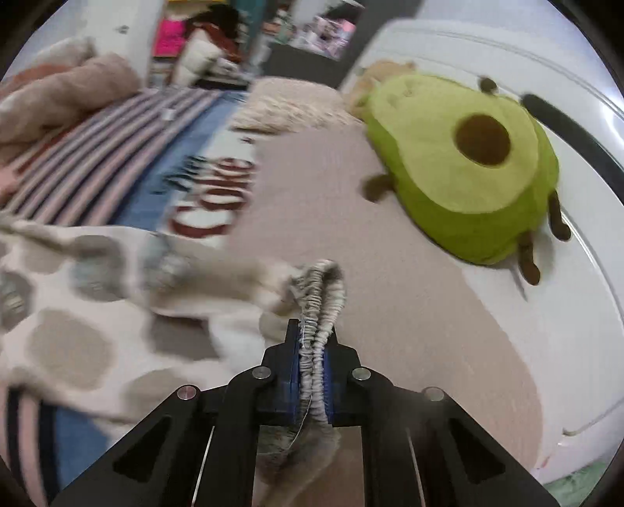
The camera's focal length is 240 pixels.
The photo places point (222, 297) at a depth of 0.167 metres.
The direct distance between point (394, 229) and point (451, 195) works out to 0.088 metres.
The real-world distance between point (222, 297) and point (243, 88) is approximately 1.701 metres.
